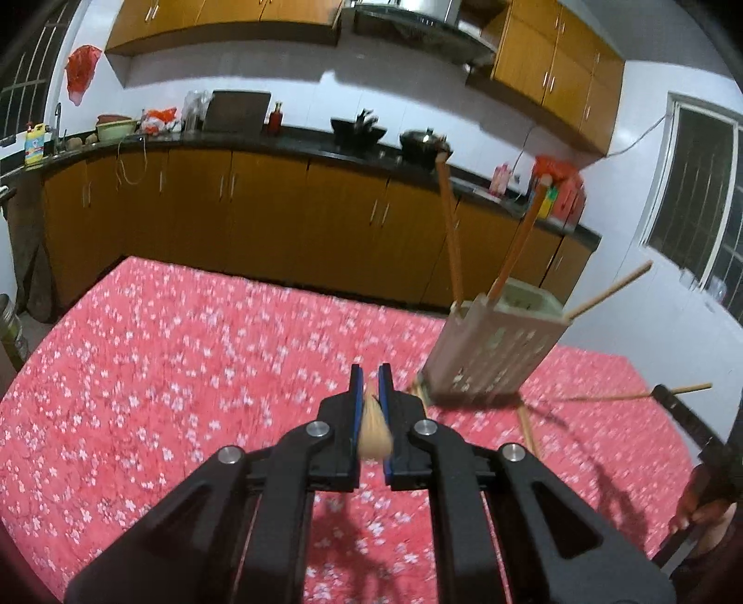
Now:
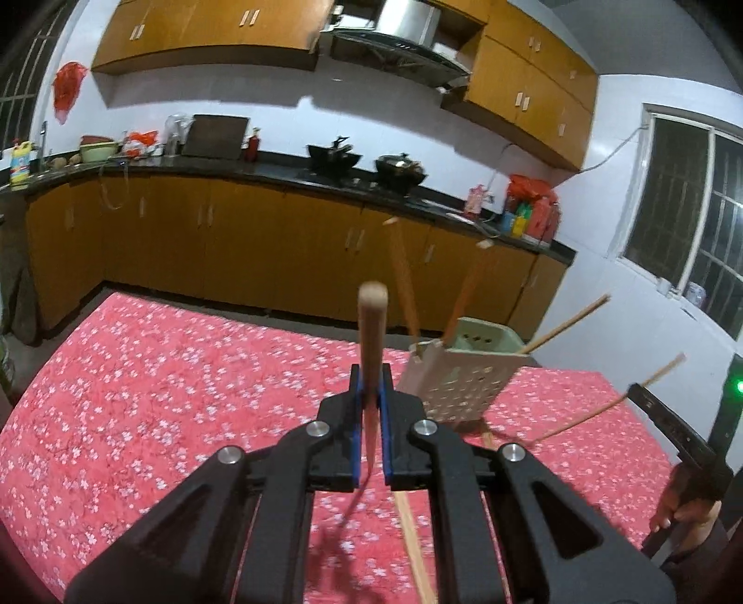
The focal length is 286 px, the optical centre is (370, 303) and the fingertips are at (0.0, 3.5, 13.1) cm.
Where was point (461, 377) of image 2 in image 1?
[504, 340]
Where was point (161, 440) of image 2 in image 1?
[171, 405]
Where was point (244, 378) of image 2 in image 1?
[266, 340]
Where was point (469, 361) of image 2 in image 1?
[514, 323]
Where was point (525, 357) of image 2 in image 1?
[565, 327]
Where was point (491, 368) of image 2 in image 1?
[533, 333]
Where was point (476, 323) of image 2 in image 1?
[517, 287]
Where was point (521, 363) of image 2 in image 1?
[561, 332]
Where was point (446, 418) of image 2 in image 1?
[483, 389]
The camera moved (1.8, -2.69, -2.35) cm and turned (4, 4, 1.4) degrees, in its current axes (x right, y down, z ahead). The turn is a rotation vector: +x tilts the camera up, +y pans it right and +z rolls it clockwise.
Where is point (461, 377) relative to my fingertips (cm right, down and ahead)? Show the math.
Same point in image 1: (504, 340)
Lens distortion: too large to triangulate
Depth ≈ 28.6 cm
Right of the camera ≈ 9.6 cm
Down from the camera ≈ 7.8 cm
Offset = (right, down, depth) - fingertips = (9.6, 7.8, 28.6) - (0.0, 3.5, 13.1) = (9.6, 4.3, 15.5) cm
Would closing now pinch that exact spot? no
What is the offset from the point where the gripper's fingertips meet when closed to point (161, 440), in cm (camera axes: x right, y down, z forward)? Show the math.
Same point in image 1: (171, 405)
Lens distortion: too large to triangulate
Depth ≈ 21.0 cm
Right of the camera ≈ -21.5 cm
Down from the camera ≈ 14.1 cm
Offset = (right, down, depth) - fingertips = (-21.5, 14.1, 21.0) - (0.0, 3.5, 13.1) = (-21.5, 10.6, 7.9) cm
Would closing now pinch that exact spot? no
